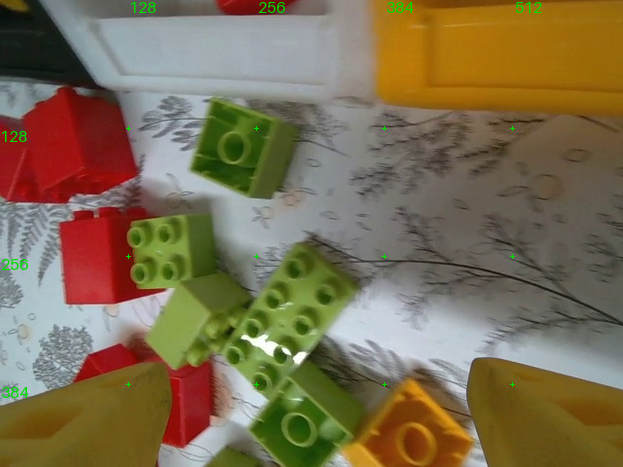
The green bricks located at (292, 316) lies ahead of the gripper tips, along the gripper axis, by 57 millimetres.
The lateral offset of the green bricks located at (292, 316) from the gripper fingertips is 10 millimetres to the left.
